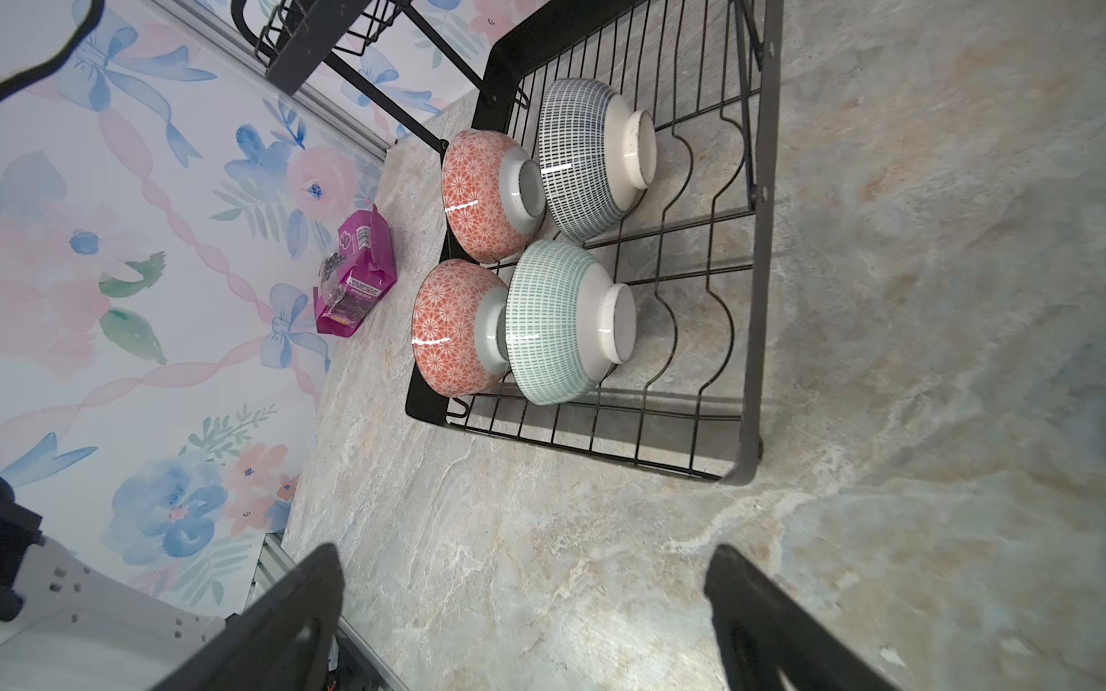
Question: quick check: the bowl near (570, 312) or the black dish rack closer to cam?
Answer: Of the bowl near (570, 312) and the black dish rack, the shallower in depth is the bowl.

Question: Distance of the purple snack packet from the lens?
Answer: The z-distance from the camera to the purple snack packet is 57.6 cm.

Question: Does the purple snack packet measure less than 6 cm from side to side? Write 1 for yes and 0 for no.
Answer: 0

